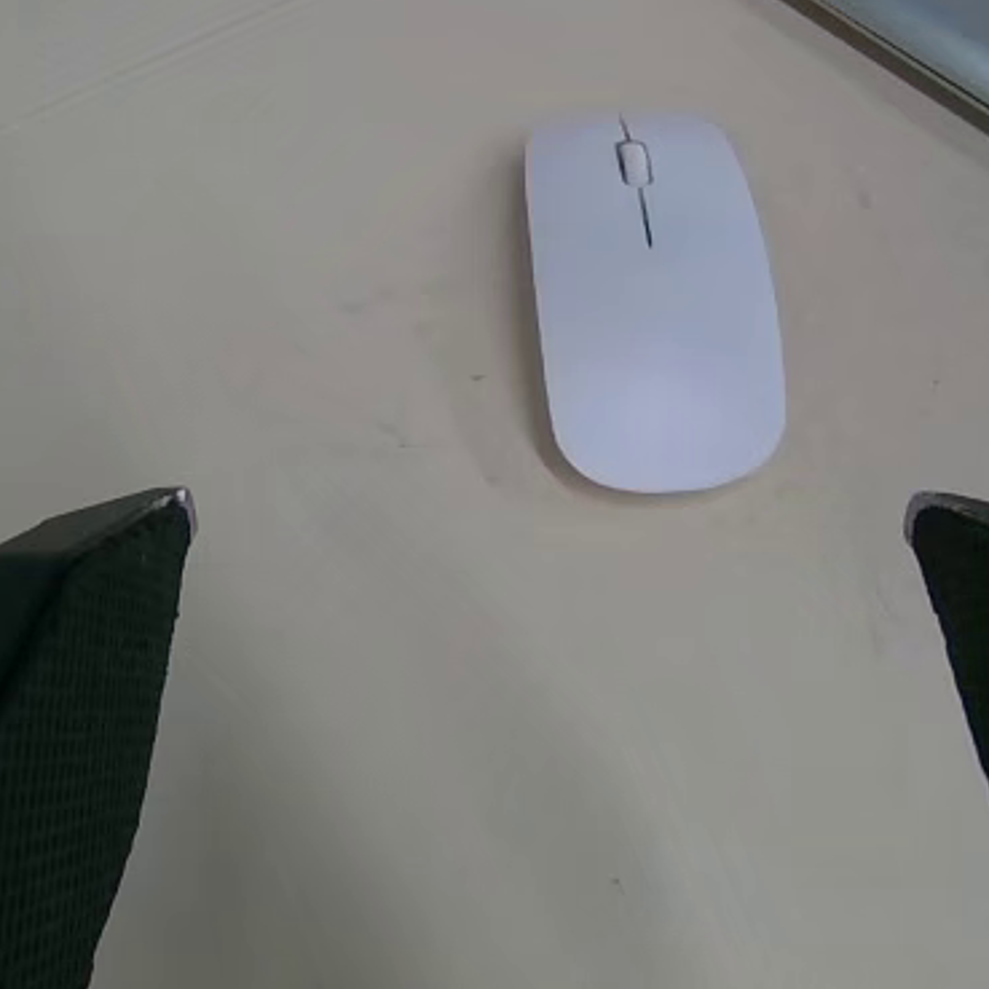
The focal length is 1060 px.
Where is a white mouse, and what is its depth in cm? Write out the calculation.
Position in the image: (657, 322)
Opposite edges: (540, 315), (772, 291)
Span in the image = sqrt((772 - 540)^2 + (315 - 291)^2) = 233 px
Physical span: about 5.5 cm
Distance = focal length * physical span / span in the image = 1060 * 5.5 / 233 = 25.0 cm
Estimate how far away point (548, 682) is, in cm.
22.3
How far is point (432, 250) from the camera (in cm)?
28.2
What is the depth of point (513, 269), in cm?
27.5
